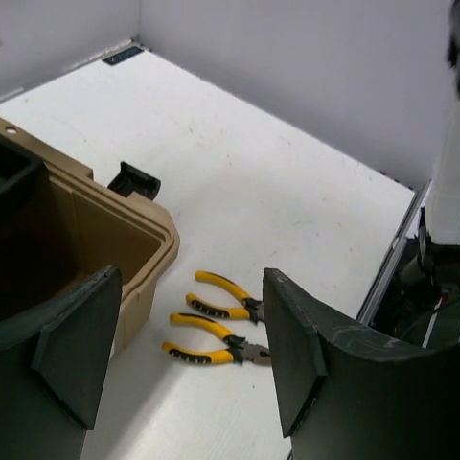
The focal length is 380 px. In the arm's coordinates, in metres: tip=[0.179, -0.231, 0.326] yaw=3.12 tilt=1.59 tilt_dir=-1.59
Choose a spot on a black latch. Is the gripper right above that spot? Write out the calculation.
Black latch: pixel (130, 179)
Where the gripper would land: (147, 444)
Error right in the picture: about -0.049 m
Error up in the picture: about 0.236 m
Picture right, in the arm's axes = (cos(yaw), sin(yaw)) = (cos(3.12), sin(3.12)) = (-1.000, 0.022)
Picture up, in the arm's axes = (-sin(yaw), cos(yaw)) = (-0.022, -1.000)
Move = error right * picture right + error up * picture up = -0.049 * (-1.000, 0.022) + 0.236 * (-0.022, -1.000) = (0.044, -0.237) m
Goal = tip + move = (0.179, -0.231) + (0.044, -0.237) = (0.223, -0.468) m
Distance to move = sqrt(0.044^2 + (-0.237)^2) = 0.241 m
Lined up (within 0.02 m)? 0.241 >= 0.02, so no
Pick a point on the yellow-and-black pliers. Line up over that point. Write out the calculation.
Yellow-and-black pliers: pixel (240, 350)
Where the gripper would land: (147, 444)
Error right in the picture: about 0.101 m
Error up in the picture: about 0.103 m
Picture right, in the arm's axes = (cos(yaw), sin(yaw)) = (cos(3.12), sin(3.12)) = (-1.000, 0.022)
Picture up, in the arm's axes = (-sin(yaw), cos(yaw)) = (-0.022, -1.000)
Move = error right * picture right + error up * picture up = 0.101 * (-1.000, 0.022) + 0.103 * (-0.022, -1.000) = (-0.103, -0.101) m
Goal = tip + move = (0.179, -0.231) + (-0.103, -0.101) = (0.076, -0.332) m
Distance to move = sqrt((-0.103)^2 + (-0.101)^2) = 0.144 m
Lined up before the move (within 0.02 m)? 0.144 >= 0.02, so no
